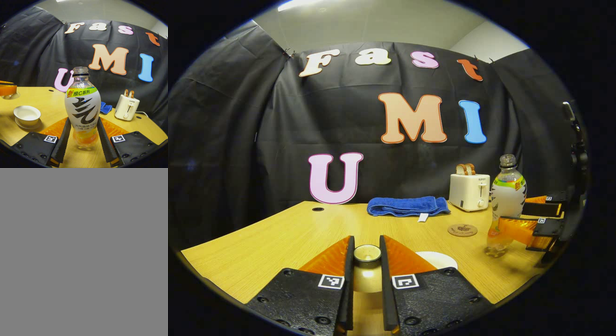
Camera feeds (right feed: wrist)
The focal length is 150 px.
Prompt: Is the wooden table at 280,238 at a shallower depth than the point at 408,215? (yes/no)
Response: Yes.

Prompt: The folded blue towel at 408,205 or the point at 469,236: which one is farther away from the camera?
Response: It would be the folded blue towel at 408,205.

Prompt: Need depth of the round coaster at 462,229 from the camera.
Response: 41 cm.

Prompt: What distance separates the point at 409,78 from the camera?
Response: Close to 91 cm.

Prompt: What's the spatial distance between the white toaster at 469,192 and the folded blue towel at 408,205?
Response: About 28 cm.

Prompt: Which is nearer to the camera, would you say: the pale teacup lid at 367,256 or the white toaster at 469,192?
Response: The pale teacup lid is in front.

